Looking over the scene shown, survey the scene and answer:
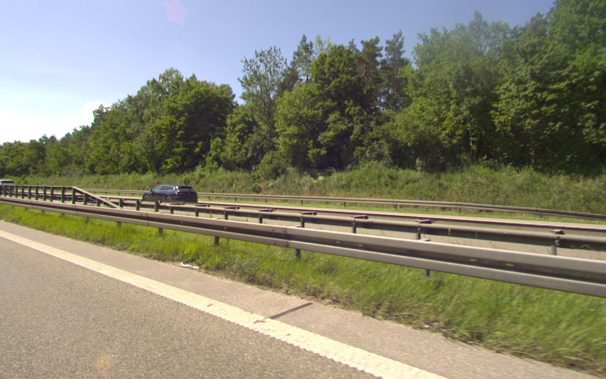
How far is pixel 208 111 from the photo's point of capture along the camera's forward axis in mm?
54540

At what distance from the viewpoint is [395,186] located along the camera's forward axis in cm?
3055

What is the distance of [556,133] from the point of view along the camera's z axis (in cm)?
2493

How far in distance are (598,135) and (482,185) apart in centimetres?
682

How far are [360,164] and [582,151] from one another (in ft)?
51.8

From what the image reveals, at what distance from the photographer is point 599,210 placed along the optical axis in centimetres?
2126

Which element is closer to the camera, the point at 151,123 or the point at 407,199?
the point at 407,199

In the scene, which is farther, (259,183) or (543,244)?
(259,183)

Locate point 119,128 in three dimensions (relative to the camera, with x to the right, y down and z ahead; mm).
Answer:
(-33461, -10694, 68583)

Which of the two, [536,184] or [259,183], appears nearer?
[536,184]

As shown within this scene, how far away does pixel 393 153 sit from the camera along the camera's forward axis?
34542mm

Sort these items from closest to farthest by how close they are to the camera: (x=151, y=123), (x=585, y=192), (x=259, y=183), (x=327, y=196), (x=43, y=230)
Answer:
(x=43, y=230)
(x=585, y=192)
(x=327, y=196)
(x=259, y=183)
(x=151, y=123)

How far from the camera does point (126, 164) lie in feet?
205

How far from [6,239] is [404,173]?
26.8 metres

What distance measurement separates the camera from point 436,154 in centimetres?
3209

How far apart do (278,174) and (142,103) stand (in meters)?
41.6

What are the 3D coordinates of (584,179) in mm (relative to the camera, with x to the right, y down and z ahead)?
(16271, -611, 23261)

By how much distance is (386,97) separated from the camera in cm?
5394

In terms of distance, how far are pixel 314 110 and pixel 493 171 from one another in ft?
57.3

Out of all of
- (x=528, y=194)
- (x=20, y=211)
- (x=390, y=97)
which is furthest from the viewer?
(x=390, y=97)

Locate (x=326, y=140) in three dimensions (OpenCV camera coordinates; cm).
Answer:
(219, -448, 3651)

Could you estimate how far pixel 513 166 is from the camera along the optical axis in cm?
2838

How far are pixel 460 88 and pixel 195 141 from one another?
34.8 metres
